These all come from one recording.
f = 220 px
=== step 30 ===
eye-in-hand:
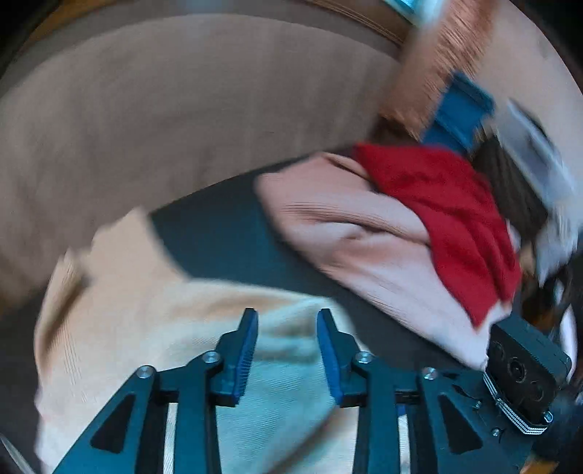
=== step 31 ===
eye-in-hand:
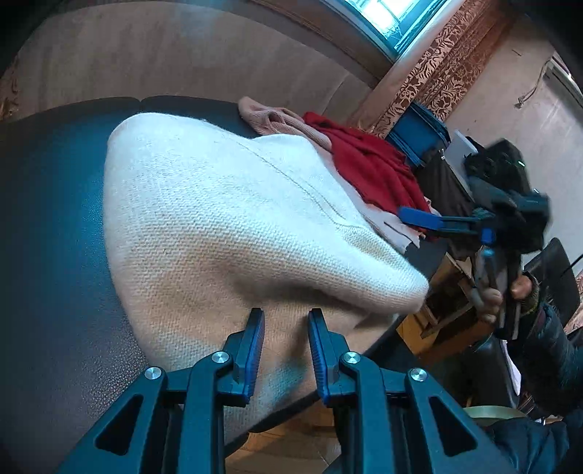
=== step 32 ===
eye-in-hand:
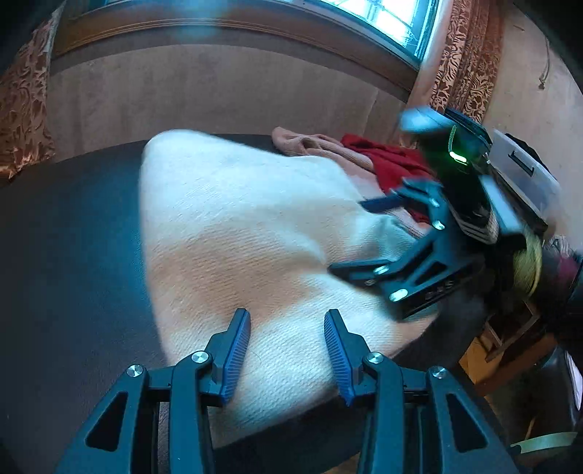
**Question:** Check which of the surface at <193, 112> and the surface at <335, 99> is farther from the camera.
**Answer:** The surface at <335, 99> is the more distant one.

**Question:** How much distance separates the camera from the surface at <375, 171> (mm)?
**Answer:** The camera is 431 mm from the surface at <375, 171>.

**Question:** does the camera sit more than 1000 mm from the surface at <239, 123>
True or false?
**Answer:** False

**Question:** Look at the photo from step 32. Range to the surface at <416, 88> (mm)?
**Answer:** 670 mm or so.

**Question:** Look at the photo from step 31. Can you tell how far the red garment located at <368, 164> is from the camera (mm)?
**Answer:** The red garment located at <368, 164> sits about 470 mm away.

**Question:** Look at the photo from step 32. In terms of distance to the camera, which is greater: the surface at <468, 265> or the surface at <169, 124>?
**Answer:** That would be the surface at <169, 124>.

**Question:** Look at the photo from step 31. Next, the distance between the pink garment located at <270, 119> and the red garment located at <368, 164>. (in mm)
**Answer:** Close to 243 mm.

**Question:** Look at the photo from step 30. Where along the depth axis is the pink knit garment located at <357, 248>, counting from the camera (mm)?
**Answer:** 242 mm or so.

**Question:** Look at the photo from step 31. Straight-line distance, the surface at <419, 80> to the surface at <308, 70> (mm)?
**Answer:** 516 mm or so.

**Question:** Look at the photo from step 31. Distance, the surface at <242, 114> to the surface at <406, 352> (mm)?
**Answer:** roughly 565 mm

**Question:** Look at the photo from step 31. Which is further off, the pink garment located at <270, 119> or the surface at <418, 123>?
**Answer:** The surface at <418, 123> is the more distant one.

